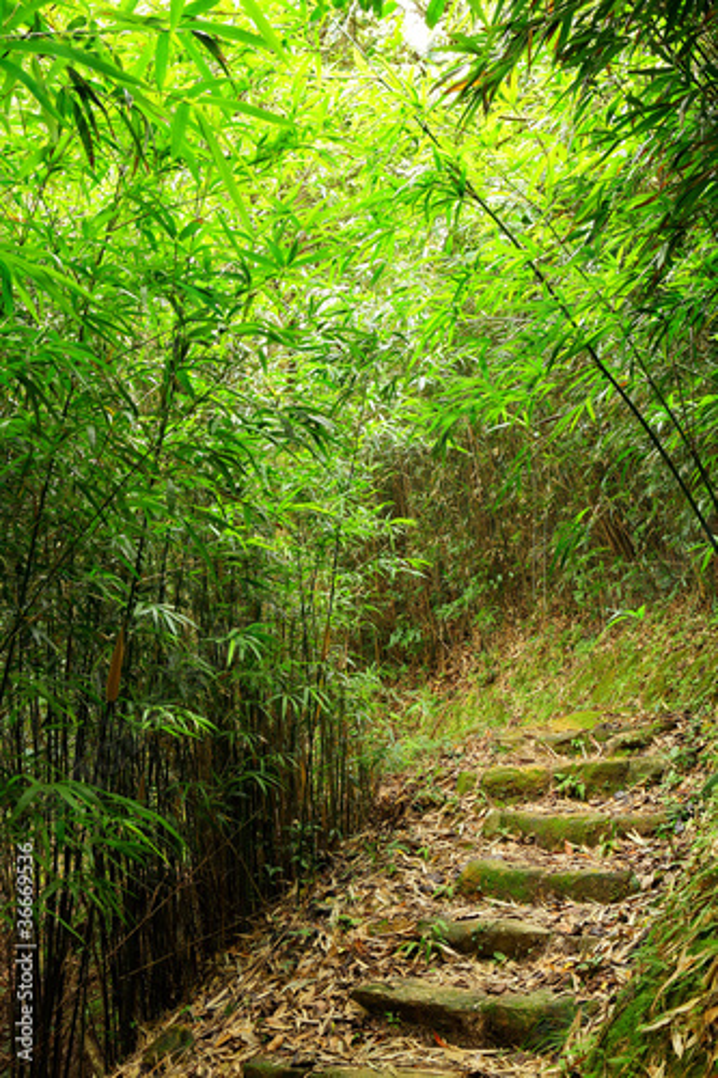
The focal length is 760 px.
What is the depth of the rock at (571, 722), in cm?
400.8
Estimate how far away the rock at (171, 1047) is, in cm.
219.5
